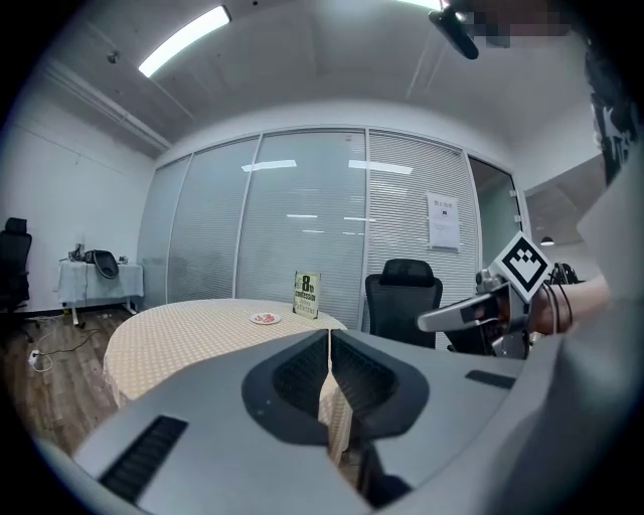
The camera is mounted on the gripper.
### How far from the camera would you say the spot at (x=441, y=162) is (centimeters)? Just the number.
113.5

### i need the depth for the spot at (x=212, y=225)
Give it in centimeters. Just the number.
130.2

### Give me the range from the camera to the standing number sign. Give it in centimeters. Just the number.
82.1

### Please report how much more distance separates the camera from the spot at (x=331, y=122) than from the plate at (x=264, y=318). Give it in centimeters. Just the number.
55.5

